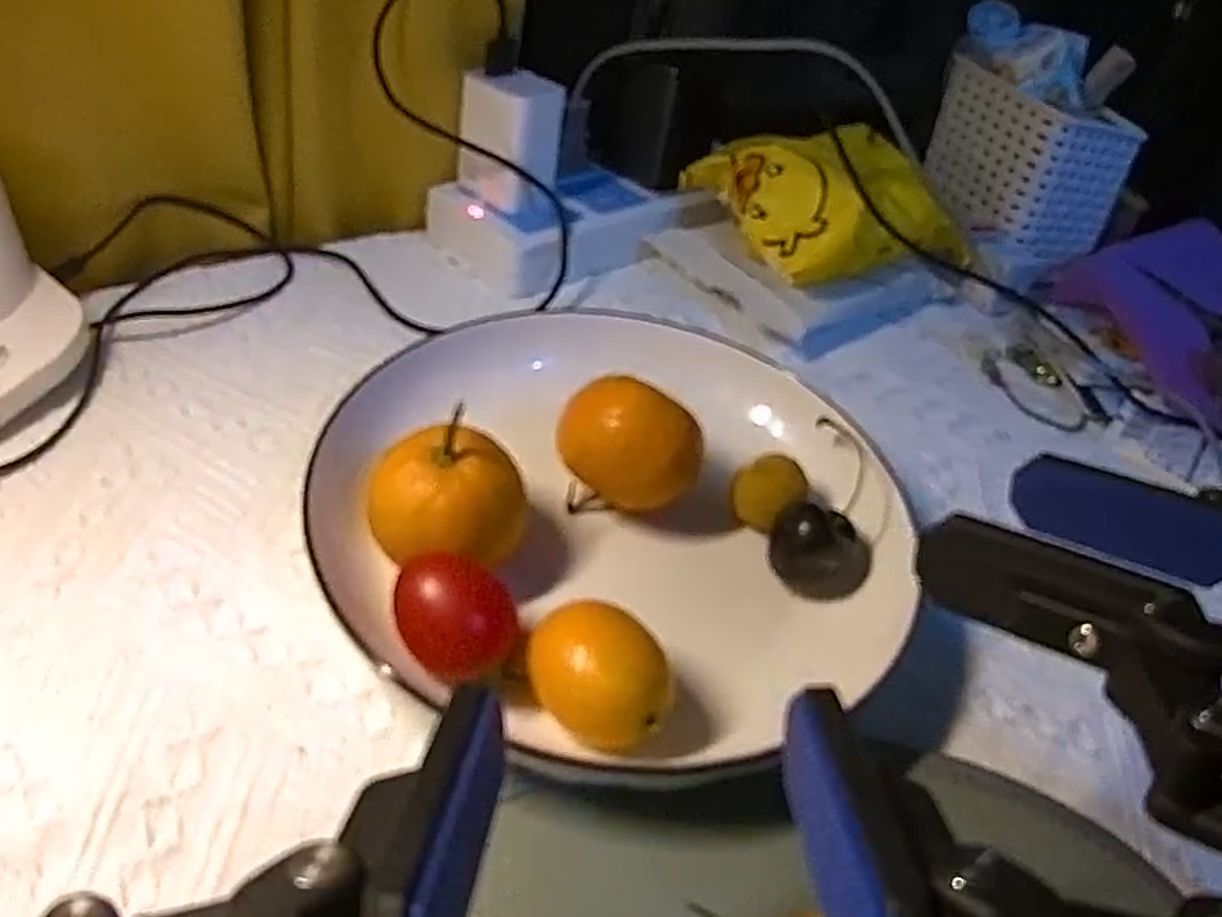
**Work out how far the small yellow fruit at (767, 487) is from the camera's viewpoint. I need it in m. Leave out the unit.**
0.252

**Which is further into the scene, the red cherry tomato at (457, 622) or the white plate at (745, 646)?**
white plate

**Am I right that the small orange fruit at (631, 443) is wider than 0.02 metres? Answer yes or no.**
Yes.

